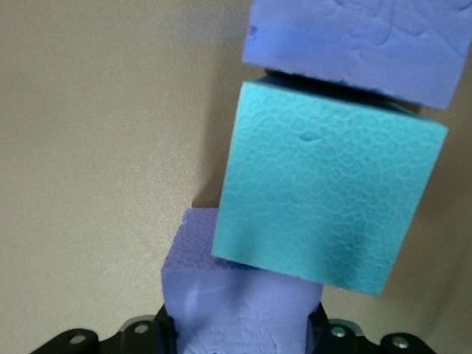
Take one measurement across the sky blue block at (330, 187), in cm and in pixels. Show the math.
Physical span ≈ 6.1 cm
Edge pixels: (228, 164), (416, 207)
Span in pixels = √((416 - 228)² + (207 - 164)²) = 193 px
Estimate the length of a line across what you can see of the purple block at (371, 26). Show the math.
Physical span ≈ 5.9 cm
Edge pixels: (253, 6), (470, 43)
Span in pixels = √((470 - 253)² + (43 - 6)²) = 220 px
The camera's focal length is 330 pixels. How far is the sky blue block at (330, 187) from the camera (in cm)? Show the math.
Distance from the camera = focal length · physical span / span in pixels = 330 · 6.1 / 193 = 10.4 cm
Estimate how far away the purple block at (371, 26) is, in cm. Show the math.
Distance from the camera = focal length · physical span / span in pixels = 330 · 5.9 / 220 = 8.9 cm
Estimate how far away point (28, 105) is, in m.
0.156
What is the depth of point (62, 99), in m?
0.154
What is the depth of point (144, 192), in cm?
16.9
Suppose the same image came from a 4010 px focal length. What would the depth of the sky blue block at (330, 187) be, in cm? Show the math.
Distance from the camera = focal length · physical span / span in pixels = 4010 · 6.1 / 193 = 126.7 cm
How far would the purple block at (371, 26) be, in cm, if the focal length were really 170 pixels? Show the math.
Distance from the camera = focal length · physical span / span in pixels = 170 · 5.9 / 220 = 4.6 cm
